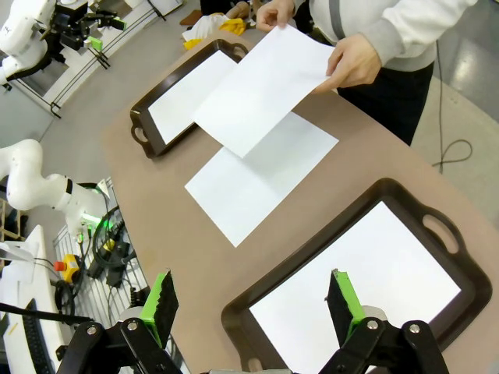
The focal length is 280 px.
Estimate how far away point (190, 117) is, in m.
0.73
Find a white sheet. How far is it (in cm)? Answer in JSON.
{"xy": [395, 276], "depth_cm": 39.7}
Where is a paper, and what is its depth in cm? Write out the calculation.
Position in the image: (238, 191)
Edge pixels: (209, 216), (306, 120)
Apparent span = sqrt((306 - 209)^2 + (216 - 120)^2) = 136 px
True span ≈ 29.4 cm
Depth = focal length * true span / apparent span = 280 * 29.4 / 136 = 60.5 cm
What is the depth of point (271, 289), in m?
0.47
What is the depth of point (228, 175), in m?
0.61
